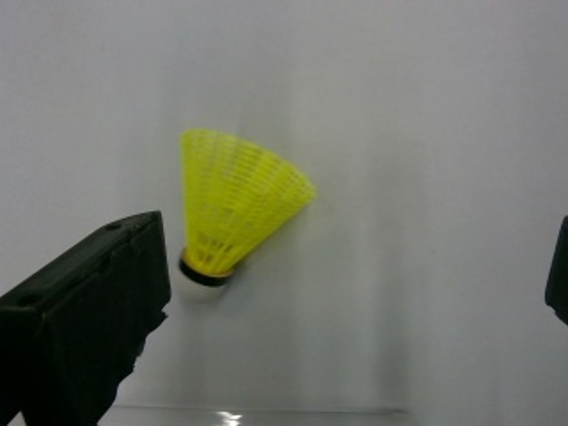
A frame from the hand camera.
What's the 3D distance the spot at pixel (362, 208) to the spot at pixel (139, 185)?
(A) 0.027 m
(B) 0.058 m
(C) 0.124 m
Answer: C
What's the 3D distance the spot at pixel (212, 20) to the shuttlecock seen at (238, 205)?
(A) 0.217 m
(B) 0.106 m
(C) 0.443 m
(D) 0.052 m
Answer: B
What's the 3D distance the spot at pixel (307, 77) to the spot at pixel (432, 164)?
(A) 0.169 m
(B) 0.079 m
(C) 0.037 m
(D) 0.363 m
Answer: B
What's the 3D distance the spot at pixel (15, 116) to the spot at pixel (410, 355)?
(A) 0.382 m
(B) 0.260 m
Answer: B
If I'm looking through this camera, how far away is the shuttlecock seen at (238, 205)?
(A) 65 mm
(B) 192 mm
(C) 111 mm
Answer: B
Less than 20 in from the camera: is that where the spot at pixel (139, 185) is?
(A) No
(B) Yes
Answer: B
